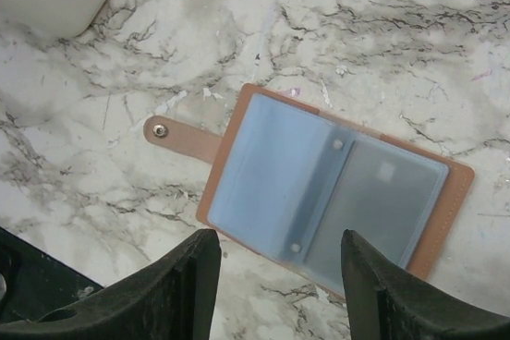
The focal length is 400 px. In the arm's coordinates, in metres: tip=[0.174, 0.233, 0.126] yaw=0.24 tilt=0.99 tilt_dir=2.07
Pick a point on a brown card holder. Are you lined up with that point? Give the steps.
Brown card holder: at (168, 134)
Spot straight below the gripper: (351, 227)
Error right in the image ≈ -0.128 m
Error up in the image ≈ 0.067 m
Image right, in the arm's axes = (cos(yaw), sin(yaw)) = (cos(0.24), sin(0.24)) = (0.971, 0.238)
Image up, in the arm's axes = (-sin(yaw), cos(yaw)) = (-0.238, 0.971)
Move = error right × image right + error up × image up = -0.128 × (0.971, 0.238) + 0.067 × (-0.238, 0.971) = (-0.140, 0.035) m
New position = tip + move = (0.174, 0.233) + (-0.140, 0.035) = (0.034, 0.268) m
Distance to move = √((-0.140)² + 0.035²) = 0.144 m
Lined up (within 0.02 m)? 0.144 ≥ 0.02, so no
